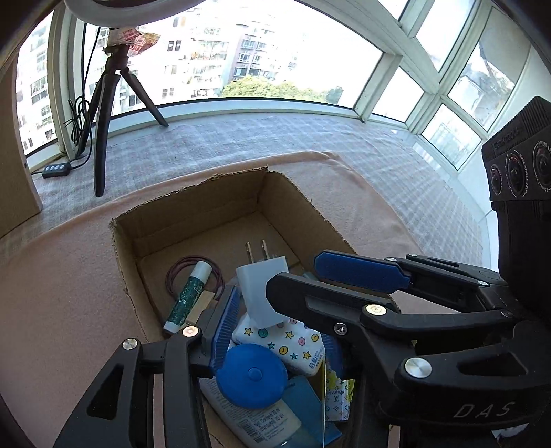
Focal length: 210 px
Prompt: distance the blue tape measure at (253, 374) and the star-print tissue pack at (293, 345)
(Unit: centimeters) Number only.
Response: 4

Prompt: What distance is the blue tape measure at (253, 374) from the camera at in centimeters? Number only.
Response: 12

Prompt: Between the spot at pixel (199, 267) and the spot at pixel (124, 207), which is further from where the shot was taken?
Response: spot at pixel (124, 207)

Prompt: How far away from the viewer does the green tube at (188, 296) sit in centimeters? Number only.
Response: 15

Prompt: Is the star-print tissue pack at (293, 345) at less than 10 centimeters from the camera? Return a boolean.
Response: False

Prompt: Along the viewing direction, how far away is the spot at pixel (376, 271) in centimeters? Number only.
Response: 10

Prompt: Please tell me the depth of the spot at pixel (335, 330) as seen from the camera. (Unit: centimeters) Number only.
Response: 7

